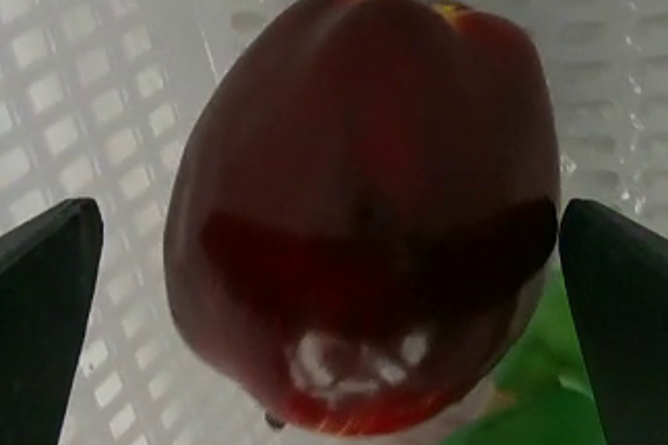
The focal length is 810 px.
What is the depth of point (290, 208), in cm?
13.7
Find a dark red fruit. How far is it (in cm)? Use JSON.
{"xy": [362, 228], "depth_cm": 13.2}
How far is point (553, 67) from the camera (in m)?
0.179
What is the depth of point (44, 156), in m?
0.170
